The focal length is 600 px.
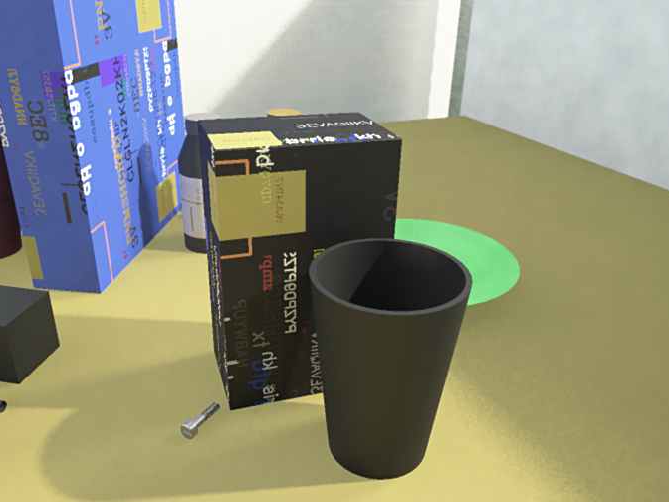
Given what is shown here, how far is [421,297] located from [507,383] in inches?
4.23

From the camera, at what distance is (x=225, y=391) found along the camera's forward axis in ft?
1.195

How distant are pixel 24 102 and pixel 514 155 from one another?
64.8 centimetres

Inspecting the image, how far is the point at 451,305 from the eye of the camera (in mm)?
260

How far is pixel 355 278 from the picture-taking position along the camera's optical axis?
1.060 feet

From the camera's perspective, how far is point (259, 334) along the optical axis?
1.101 ft

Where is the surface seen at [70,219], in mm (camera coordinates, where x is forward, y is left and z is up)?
(445, 198, 23)

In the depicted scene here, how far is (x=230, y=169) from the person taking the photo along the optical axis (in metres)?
0.290

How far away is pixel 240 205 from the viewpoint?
0.299 metres

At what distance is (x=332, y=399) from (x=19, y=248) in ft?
1.237

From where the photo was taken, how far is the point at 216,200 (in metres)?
0.297

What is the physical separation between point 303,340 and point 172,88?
347 millimetres

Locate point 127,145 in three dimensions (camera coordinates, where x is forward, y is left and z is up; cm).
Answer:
(49.7, 17.3, 8.8)

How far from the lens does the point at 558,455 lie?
328mm

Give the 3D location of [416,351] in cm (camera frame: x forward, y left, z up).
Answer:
(26.4, -3.6, -4.4)

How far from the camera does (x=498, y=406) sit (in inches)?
14.30

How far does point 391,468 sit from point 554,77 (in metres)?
0.738
